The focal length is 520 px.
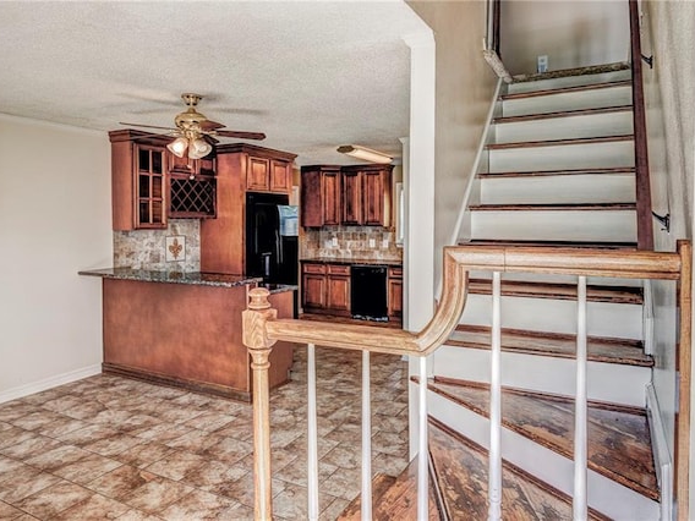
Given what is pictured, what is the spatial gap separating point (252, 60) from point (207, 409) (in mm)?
2692

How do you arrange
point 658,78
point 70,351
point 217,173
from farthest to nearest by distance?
point 217,173 > point 70,351 > point 658,78

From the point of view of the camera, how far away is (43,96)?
360 centimetres

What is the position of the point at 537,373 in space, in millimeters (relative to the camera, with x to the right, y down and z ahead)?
(828, 493, 2284)

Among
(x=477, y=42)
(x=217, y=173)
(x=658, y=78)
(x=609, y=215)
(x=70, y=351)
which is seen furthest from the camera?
(x=217, y=173)

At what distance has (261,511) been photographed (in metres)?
1.54

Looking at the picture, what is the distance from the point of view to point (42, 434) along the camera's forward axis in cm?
360

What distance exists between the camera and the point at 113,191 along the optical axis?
16.7ft

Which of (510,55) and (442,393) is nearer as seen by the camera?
(442,393)

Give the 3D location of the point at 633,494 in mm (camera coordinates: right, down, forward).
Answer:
(863, 708, 1590)

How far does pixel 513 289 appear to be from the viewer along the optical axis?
8.75ft

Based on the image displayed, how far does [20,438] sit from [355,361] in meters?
3.12

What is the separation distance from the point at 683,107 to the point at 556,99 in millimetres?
2648

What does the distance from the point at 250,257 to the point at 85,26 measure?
402 cm

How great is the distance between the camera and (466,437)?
2193mm

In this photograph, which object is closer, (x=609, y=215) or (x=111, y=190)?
(x=609, y=215)

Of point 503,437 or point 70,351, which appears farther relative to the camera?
point 70,351

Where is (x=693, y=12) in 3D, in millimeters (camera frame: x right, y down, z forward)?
(851, -610, 1299)

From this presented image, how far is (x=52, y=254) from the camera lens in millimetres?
4616

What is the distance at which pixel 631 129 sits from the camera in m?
3.47

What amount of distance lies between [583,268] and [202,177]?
5.38 metres

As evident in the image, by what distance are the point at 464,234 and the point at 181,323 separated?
2714 millimetres

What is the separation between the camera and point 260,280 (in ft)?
14.6
